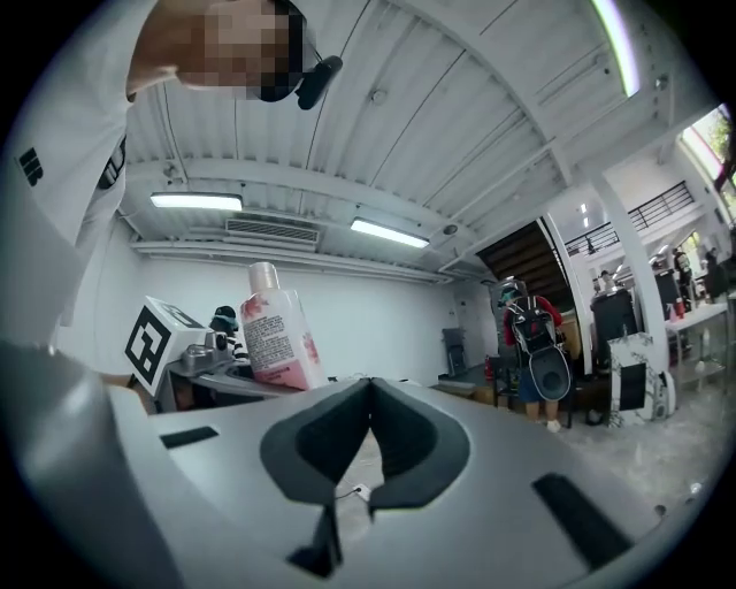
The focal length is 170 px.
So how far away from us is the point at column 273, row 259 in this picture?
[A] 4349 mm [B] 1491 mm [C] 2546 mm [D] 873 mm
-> [C]
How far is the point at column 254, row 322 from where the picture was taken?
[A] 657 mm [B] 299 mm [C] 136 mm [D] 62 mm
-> [C]
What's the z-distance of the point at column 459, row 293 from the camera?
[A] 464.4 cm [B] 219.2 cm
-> [A]
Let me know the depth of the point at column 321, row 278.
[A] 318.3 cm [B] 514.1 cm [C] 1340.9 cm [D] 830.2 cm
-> [A]
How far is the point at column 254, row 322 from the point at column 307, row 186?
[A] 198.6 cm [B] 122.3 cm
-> [A]
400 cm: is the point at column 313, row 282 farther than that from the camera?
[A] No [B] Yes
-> [A]
